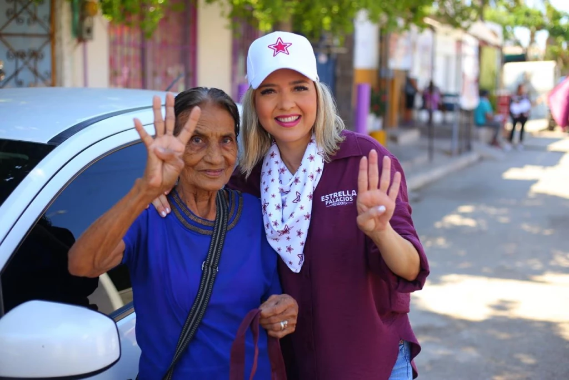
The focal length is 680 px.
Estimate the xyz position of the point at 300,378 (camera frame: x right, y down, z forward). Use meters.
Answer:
(0.05, 0.62, 2.26)

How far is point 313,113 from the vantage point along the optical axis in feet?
7.34

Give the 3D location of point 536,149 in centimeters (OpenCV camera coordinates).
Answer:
(751, -119, 2030)

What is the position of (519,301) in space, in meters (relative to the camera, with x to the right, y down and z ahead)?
(2.05, 0.97, 5.94)

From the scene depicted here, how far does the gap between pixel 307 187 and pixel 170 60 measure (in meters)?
7.91

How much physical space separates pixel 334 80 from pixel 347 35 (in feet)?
3.26

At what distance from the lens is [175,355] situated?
1.91 m

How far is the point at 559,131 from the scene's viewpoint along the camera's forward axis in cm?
2773

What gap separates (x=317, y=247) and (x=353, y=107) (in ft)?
40.0

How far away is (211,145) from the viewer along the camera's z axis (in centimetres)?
209

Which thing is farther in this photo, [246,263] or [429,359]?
[429,359]

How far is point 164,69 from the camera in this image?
9.59 meters

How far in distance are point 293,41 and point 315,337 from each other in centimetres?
95

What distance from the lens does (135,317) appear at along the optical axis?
2.34 m

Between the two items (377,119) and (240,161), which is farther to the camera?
(377,119)

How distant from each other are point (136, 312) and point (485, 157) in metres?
16.8

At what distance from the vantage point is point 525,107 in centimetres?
2038

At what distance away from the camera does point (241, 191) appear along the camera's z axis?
2.38 metres

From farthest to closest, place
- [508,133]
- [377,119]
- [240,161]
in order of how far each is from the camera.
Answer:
1. [508,133]
2. [377,119]
3. [240,161]

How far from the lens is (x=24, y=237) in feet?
6.39

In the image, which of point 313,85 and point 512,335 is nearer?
point 313,85

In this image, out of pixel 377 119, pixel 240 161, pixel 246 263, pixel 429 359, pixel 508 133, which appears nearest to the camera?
pixel 246 263

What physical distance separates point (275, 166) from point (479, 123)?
18464 mm
